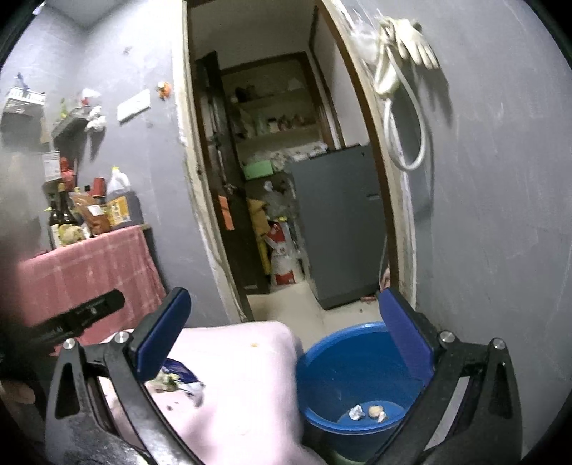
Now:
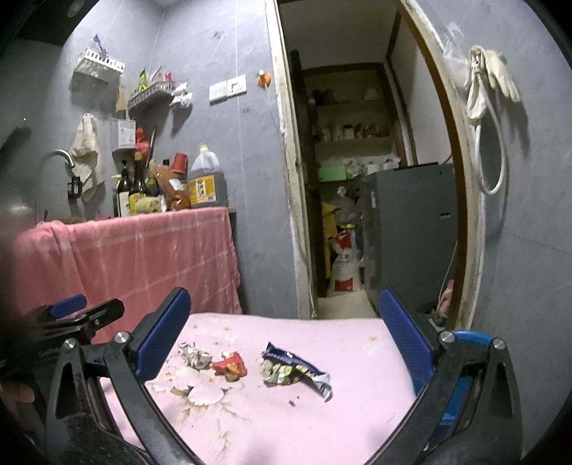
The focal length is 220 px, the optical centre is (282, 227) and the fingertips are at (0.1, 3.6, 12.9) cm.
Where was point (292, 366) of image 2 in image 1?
[169, 374]
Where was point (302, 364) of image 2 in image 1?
[177, 373]
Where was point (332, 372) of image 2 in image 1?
[208, 380]
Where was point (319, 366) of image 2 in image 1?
[198, 374]
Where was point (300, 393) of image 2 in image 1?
[178, 399]
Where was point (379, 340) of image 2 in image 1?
[261, 346]
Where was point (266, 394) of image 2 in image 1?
[157, 399]
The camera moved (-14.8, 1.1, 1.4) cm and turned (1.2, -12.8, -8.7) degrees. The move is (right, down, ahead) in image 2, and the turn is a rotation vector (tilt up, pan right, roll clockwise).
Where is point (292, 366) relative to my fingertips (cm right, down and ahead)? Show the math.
In image 1: (169, 374)
Lens distortion: too large to triangulate
Depth by eye ≈ 24.3 cm
Right of the camera ≈ 1.4 cm
Down from the camera ≈ 17.9 cm
From the fingertips = (right, down, depth) - fingertips = (1.4, 17.9, 24.3) - (0.1, 3.6, 12.9) = (1.3, 14.3, 11.4) cm
Between the fingers? no
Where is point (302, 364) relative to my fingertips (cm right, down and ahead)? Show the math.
In image 1: (177, 373)
Lens distortion: too large to triangulate
Depth by eye ≈ 24.9 cm
Right of the camera ≈ 2.7 cm
Down from the camera ≈ 18.2 cm
From the fingertips = (right, down, depth) - fingertips = (2.7, 18.2, 24.9) - (0.1, 3.6, 12.9) = (2.6, 14.6, 12.0) cm
Between the fingers? no
